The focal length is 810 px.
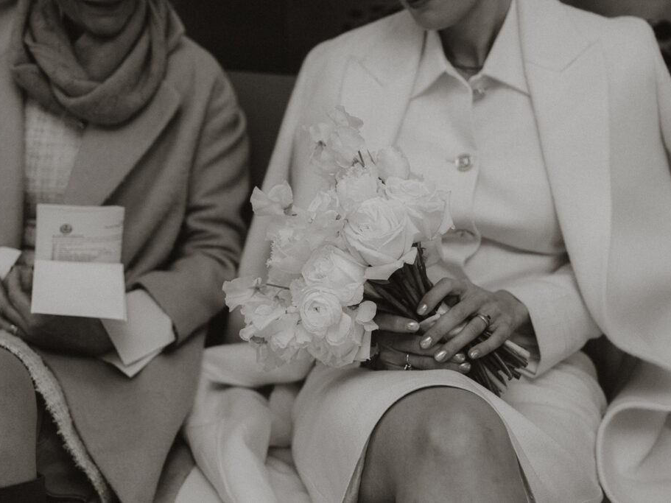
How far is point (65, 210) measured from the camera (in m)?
1.37

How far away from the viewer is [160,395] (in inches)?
58.6

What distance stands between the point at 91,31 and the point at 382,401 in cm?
94

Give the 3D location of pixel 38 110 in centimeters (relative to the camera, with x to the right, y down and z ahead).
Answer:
(-59, -28, 161)

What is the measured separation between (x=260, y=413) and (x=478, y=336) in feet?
1.59

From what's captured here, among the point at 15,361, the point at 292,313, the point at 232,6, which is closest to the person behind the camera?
the point at 292,313

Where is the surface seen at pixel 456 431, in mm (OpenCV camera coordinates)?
(151, 225, 1012)

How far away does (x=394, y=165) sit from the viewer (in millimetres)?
1111

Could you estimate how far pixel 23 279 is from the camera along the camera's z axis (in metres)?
1.47

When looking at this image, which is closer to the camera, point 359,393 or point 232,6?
point 359,393

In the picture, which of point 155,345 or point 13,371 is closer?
point 13,371

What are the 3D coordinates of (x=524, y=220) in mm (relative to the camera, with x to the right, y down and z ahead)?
(331, -54, 1420)

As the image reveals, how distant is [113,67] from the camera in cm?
159

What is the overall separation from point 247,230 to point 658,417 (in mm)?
954

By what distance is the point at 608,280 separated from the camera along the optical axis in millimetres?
1383

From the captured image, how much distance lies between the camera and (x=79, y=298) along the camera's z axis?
1326mm

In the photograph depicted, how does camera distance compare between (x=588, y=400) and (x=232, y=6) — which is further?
(x=232, y=6)

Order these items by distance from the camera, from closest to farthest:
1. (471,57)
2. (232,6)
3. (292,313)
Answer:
(292,313) → (471,57) → (232,6)

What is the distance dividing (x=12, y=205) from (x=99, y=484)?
21.9 inches

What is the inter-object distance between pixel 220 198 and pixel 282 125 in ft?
0.66

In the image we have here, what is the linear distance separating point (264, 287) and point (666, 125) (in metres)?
0.82

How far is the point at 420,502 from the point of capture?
99 cm

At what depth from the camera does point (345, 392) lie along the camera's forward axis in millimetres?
1224
